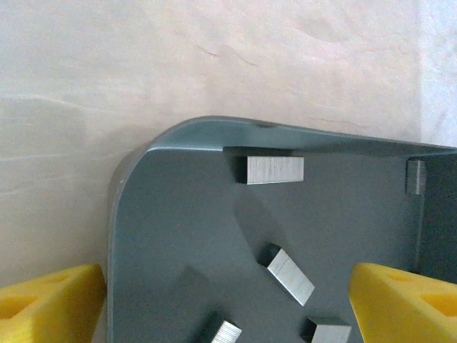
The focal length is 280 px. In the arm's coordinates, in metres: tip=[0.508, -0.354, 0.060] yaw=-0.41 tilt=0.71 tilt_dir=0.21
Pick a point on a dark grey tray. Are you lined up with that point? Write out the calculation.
Dark grey tray: pixel (191, 229)
Going straight down, the gripper lands at: (186, 254)
Gap right in the picture ≈ 0.003 m
Gap up in the picture ≈ 0.010 m
Picture right, in the arm's axes = (cos(yaw), sin(yaw)) = (cos(-0.41), sin(-0.41)) = (0.917, -0.399)
Picture up, in the arm's axes = (-sin(yaw), cos(yaw)) = (0.399, 0.917)
Move = gap right · picture right + gap up · picture up = 0.003 · (0.917, -0.399) + 0.010 · (0.399, 0.917) = (0.007, 0.008) m
Goal = tip + move = (0.508, -0.354) + (0.007, 0.008) = (0.515, -0.346) m
Length of the move = √(0.007² + 0.008²) = 0.011 m
Lined up (within 0.02 m)? 0.011 < 0.02, so yes
